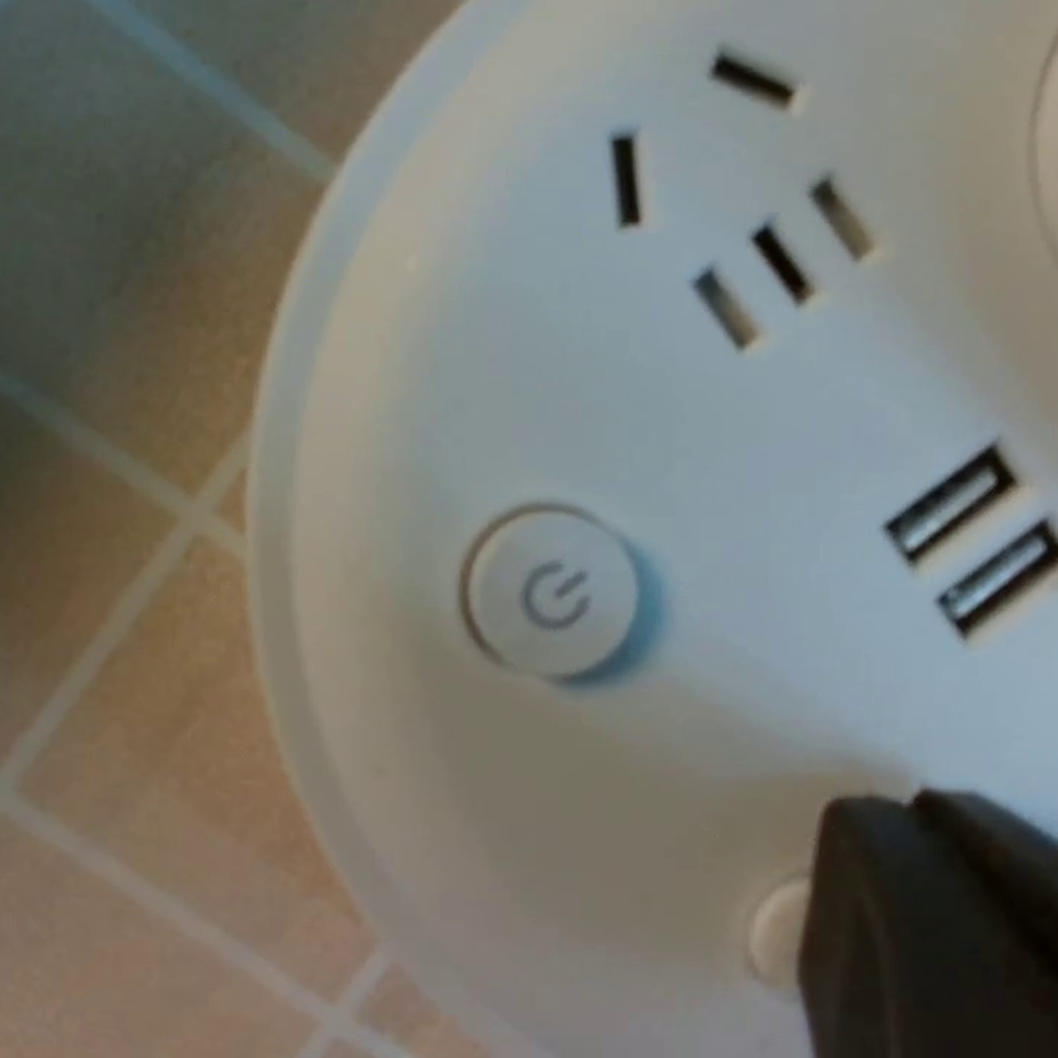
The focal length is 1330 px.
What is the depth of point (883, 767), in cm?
12.4
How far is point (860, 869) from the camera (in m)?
0.106
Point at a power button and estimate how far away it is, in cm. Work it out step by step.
Position in the image: (554, 592)
Opposite edges: (473, 555), (630, 633)
Span in the image = sqrt((630 - 473)^2 + (633 - 555)^2) = 175 px
True span ≈ 1.6 cm
Depth = focal length * true span / span in the image = 1330 * 1.6 / 175 = 12.2 cm
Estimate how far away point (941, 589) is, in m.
0.122
